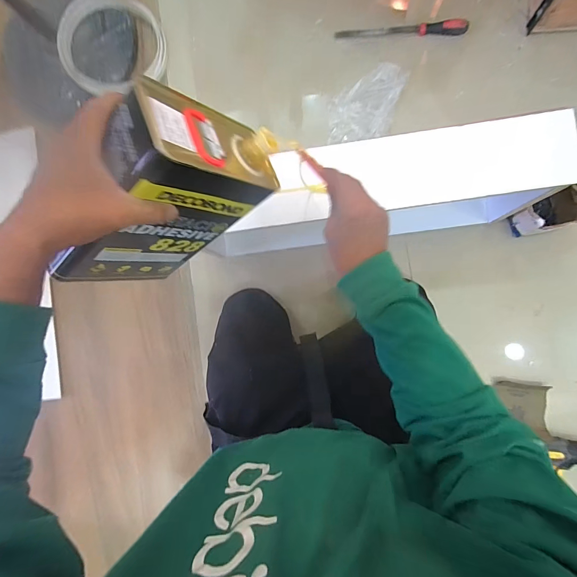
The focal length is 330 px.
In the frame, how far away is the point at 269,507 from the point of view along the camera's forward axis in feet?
0.993

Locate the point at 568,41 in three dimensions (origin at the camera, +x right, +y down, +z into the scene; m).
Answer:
(0.614, -0.543, 0.722)

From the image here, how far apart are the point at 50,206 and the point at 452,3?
0.981 meters

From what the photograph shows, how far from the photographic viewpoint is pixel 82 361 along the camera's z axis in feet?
2.825

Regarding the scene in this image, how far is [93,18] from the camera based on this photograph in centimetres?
82.1

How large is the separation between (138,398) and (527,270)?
976mm

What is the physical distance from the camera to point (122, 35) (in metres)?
0.839

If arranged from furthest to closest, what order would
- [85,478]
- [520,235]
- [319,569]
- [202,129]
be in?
[85,478] → [520,235] → [202,129] → [319,569]

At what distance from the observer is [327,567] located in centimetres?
22.7

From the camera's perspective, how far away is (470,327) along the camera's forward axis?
32.95 inches

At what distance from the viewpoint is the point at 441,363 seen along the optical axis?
33.4 centimetres

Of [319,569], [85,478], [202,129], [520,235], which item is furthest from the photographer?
[85,478]

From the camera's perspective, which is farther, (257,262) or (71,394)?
(71,394)

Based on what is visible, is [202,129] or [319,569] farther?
[202,129]

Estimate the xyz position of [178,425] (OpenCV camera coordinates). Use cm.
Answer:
(-27.2, 33.9, 81.2)

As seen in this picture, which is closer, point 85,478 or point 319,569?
point 319,569

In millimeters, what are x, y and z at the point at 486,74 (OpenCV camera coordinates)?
(457, -494, 760)

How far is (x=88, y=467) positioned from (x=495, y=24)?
1.453 metres

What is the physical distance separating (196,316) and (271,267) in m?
0.233

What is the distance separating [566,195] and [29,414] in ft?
3.057

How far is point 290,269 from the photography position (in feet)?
2.548

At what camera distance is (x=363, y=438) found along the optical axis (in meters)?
0.435

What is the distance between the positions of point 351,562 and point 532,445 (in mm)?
196
